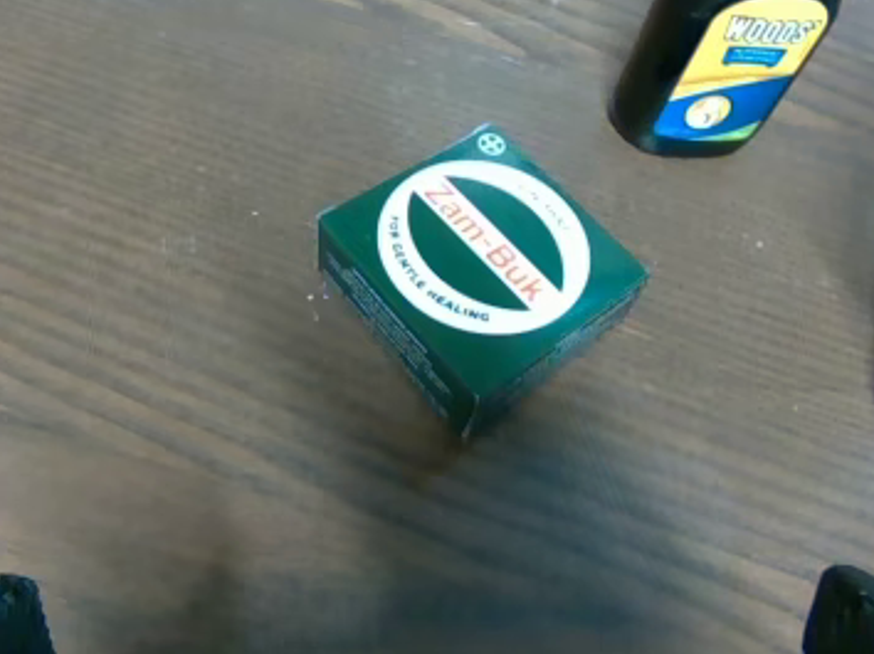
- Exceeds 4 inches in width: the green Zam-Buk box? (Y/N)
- N
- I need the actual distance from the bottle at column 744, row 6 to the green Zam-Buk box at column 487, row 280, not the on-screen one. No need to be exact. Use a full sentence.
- The 3D distance between the bottle at column 744, row 6 and the green Zam-Buk box at column 487, row 280 comes to 4 inches.
